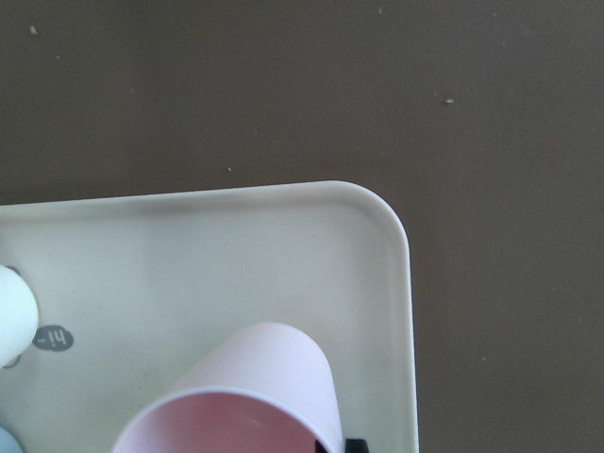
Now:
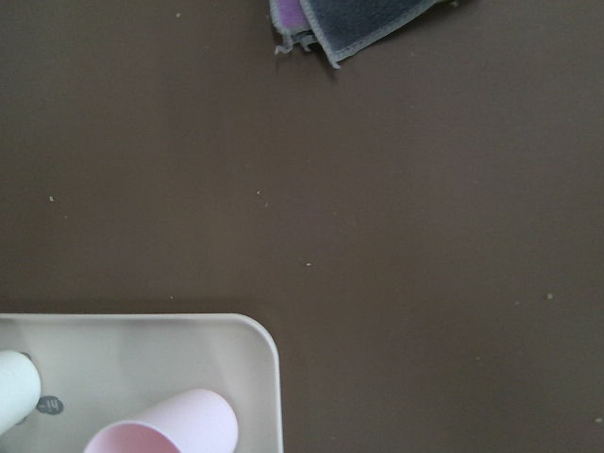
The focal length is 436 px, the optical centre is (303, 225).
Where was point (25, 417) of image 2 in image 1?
[17, 357]
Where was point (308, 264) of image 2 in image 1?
[448, 101]
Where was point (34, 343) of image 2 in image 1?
[24, 251]
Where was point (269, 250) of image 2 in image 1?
[386, 81]
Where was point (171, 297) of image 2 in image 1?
[229, 168]
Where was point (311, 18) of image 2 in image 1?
out of view
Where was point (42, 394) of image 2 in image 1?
[41, 323]
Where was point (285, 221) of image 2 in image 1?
[413, 31]
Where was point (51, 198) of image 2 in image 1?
[33, 29]
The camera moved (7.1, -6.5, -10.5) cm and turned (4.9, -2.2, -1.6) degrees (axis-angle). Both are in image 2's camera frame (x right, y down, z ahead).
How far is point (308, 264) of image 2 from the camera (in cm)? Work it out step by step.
In image 1: (448, 101)
Lens distortion: small
With the camera's turn undone = (448, 101) rotated by (-4.9, 2.2, 1.6) degrees = (467, 143)
Shift in x = 467 − 308 = 159 px
Pixels from centre = 467 − 303 = 164 px
Depth = (focal length × move right − pixels from centre × move ahead) / shift = (436 × 7.1 − 164 × (-10.5)) / 159 = (3095.6 − (-1722)) / 159 = 4817.6 / 159 = 30.3 cm
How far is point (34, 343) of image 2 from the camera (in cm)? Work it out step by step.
In image 1: (24, 251)
Lens distortion: small
With the camera's turn undone = (24, 251) rotated by (-4.9, 2.2, 1.6) degrees = (44, 280)
Shift in y = 280 − 343 = -63 px
Pixels from centre = 280 − 225 = 55 px
Depth = (focal length × move down − pixels from centre × move ahead) / shift = (436 × (-6.5) − 55 × (-10.5)) / (-63) = (-2834 − (-577.5)) / (-63) = -2256.5 / (-63) = 35.8 cm
